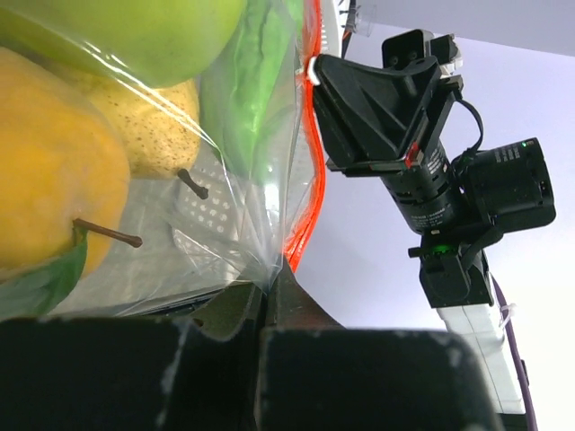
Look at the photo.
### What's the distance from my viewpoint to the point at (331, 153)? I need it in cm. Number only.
26.3

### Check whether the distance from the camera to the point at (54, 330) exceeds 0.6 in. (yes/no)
yes

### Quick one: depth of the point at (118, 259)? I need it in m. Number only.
0.312

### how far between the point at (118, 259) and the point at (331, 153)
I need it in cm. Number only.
20.8

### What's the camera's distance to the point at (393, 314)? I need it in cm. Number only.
80.0

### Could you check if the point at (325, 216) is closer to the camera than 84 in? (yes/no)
yes

